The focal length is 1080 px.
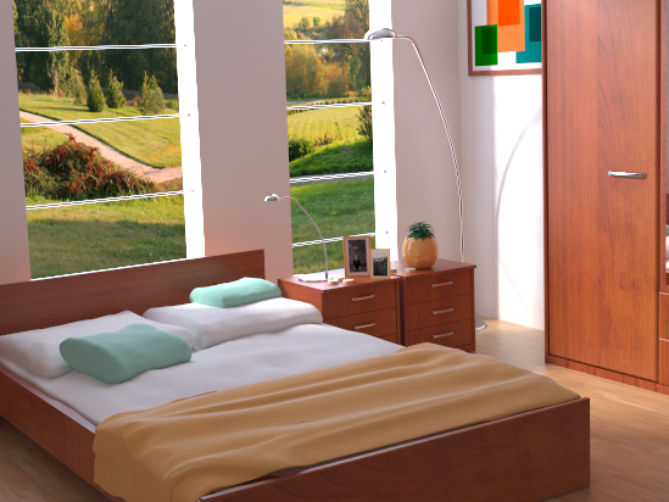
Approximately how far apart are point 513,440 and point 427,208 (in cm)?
274

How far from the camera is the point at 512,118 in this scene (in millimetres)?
5787

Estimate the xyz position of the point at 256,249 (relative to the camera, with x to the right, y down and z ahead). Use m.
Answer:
(-0.39, -0.01, 5.43)

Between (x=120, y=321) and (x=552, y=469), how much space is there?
1.87 meters

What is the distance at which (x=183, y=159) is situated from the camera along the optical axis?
17.5 feet

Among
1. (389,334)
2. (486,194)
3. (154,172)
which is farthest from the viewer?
(154,172)

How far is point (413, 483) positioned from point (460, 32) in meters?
3.41

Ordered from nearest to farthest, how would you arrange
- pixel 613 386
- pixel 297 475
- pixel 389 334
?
pixel 297 475
pixel 613 386
pixel 389 334

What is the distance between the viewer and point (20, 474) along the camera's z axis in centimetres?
381

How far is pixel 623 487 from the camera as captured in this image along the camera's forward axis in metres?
3.64

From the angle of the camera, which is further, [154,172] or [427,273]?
[154,172]

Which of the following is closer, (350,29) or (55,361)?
(55,361)

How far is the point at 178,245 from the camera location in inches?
291

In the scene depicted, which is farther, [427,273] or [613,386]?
[427,273]

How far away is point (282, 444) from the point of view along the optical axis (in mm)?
3108

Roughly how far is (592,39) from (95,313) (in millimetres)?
2444

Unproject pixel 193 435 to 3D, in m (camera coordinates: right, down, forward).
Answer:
(-0.42, 0.55, 3.22)

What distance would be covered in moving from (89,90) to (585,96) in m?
3.49

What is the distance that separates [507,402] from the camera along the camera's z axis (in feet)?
11.5

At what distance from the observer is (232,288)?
186 inches

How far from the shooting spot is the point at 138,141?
7175mm

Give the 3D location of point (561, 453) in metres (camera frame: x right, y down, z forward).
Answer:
(0.72, 0.64, 3.56)

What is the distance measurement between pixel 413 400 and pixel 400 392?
0.07m
